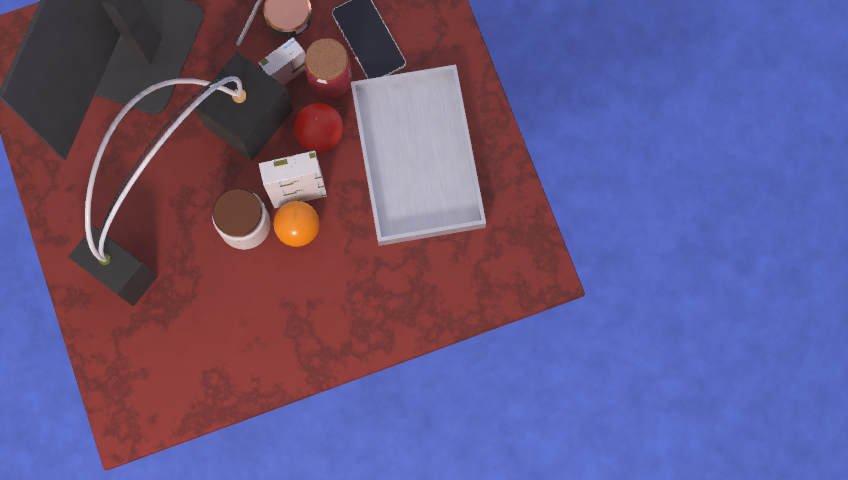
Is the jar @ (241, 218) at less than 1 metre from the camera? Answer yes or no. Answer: No.
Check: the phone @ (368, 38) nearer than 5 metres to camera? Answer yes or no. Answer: Yes.
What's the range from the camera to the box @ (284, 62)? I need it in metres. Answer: About 2.1 metres.
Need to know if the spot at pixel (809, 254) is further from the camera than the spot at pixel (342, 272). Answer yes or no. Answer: Yes.
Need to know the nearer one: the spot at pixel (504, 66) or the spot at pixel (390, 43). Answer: The spot at pixel (390, 43).
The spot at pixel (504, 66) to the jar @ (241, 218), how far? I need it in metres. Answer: About 1.1 metres.
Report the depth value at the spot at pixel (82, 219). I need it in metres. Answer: About 2.2 metres.
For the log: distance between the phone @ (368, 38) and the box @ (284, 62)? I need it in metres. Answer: About 0.2 metres.
